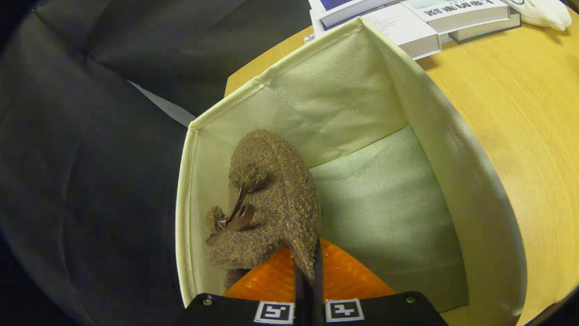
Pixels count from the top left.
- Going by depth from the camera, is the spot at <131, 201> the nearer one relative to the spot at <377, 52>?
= no
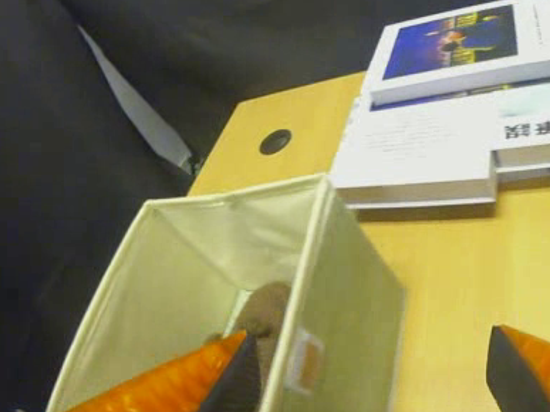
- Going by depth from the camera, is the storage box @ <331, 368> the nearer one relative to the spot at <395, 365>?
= yes
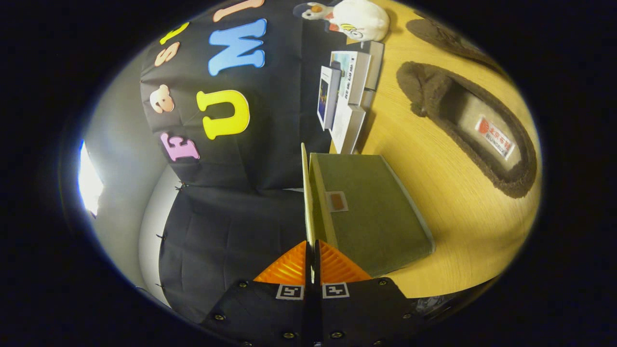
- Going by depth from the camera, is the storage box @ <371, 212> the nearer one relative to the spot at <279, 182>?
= yes
